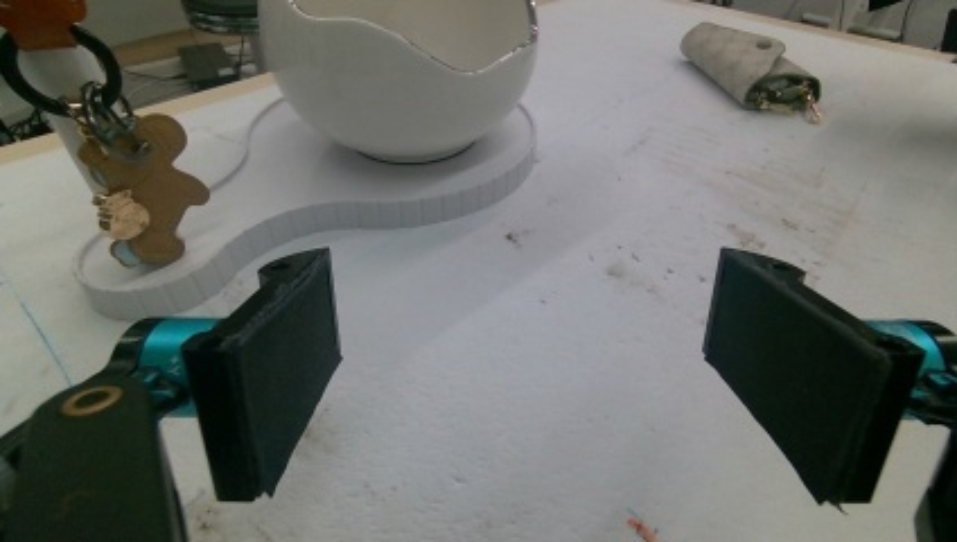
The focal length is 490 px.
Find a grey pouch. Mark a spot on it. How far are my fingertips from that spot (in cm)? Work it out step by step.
Where the fingertips would meet: at (523, 298), depth ≈ 11.2 cm
Grey pouch: at (736, 55), depth ≈ 36.4 cm
Ahead = object depth - fingertip depth = 36.4 - 11.2 = 25.2 cm
Right of the fingertips ≈ 18.5 cm
Down from the fingertips ≈ -16.8 cm
Distance = √(ahead² + right² + down²) = √(25.2² + 18.5² + (-16.8)²) = 35.5 cm
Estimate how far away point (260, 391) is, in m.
0.07
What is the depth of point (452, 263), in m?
0.22
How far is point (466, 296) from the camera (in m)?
0.20
